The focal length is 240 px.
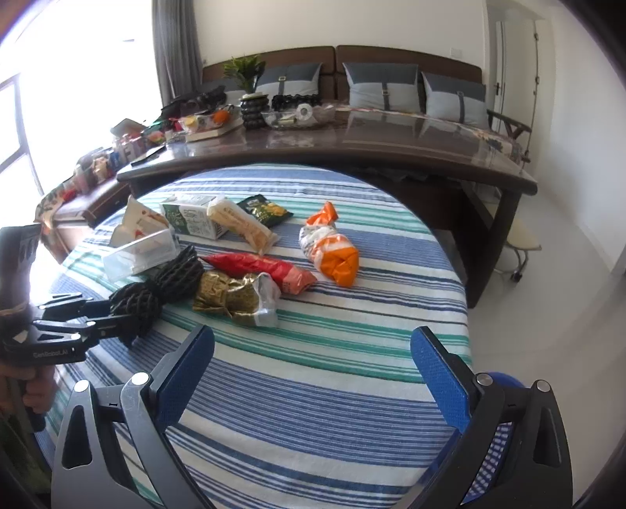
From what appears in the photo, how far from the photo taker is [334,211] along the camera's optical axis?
0.271 metres

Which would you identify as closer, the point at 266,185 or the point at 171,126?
the point at 266,185

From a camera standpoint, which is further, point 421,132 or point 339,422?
point 421,132

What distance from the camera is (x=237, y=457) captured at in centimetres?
11.8

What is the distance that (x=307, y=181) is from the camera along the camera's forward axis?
1.414 ft

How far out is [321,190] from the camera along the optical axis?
398 millimetres

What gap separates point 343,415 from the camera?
143 millimetres

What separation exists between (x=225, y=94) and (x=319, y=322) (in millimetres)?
2140

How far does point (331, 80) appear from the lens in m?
1.575

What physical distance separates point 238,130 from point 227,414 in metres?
0.868

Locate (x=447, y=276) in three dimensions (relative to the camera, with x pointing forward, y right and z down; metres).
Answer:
(0.237, 0.152, 0.019)

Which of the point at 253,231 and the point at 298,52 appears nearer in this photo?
the point at 253,231

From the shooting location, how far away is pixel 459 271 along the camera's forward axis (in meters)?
0.824

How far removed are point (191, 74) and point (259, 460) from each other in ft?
8.898

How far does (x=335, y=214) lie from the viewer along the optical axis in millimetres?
273

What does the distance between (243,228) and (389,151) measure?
1.213ft

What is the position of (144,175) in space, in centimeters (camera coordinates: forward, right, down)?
(60.6, -53.0, -26.4)
